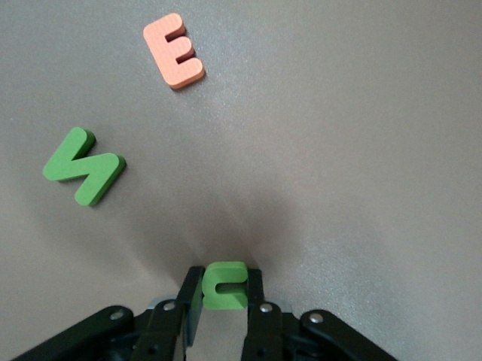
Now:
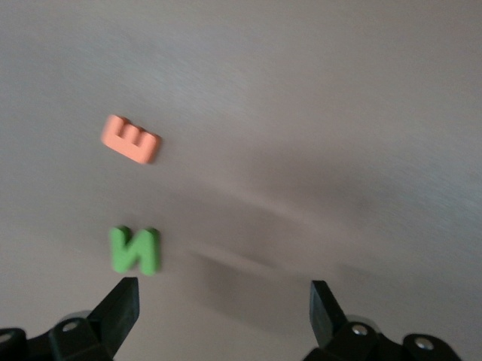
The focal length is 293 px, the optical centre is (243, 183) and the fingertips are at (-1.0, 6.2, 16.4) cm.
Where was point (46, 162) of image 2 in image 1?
out of view
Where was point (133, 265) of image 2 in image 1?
[69, 180]
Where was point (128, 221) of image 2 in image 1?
[100, 131]
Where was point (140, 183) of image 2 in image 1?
[147, 104]
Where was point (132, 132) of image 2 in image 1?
[183, 48]
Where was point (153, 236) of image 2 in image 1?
[118, 166]
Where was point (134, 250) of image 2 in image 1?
[86, 167]
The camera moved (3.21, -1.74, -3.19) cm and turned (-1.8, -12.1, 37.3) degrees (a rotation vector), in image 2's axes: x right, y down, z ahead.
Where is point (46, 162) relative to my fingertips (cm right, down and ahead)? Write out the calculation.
In image 1: out of view, so can't triangulate
Estimated depth ≈ 20.0 cm
Right of the camera ≈ -13.6 cm
Down from the camera ≈ -1.5 cm
From the fingertips = (right, down, depth) - fingertips = (-13.6, -1.5, 20.0) - (-1.0, 6.2, 16.4) = (-12.6, -7.7, 3.6) cm
Between the fingers? no
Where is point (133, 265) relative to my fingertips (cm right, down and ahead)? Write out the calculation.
In image 1: (69, 180)
Lens distortion: small
With the camera's turn undone = (69, 180) rotated by (1.8, 12.1, -37.3) degrees = (168, 250)
Disparity in x = 168 - 133 = 35 px
Pixels from centre = 168 - 243 = -75 px
Depth = (focal length × move right - pixels from centre × move ahead) / disparity = (293 × 3.21 - (-75) × (-3.19)) / 35 = (940.53 - 239.25) / 35 = 701.28 / 35 = 20.0 cm
Right of the camera = (x - centre x) × depth / focal length = (133 - 243) × 20.0 / 293 = -7.5 cm
Down from the camera = (y - centre y) × depth / focal length = (265 - 183) × 20.0 / 293 = 5.6 cm
From the fingertips = (right, down, depth) - fingertips = (-7.5, 5.6, 20.0) - (-1.0, 6.2, 16.4) = (-6.5, -0.6, 3.6) cm
Between the fingers? no
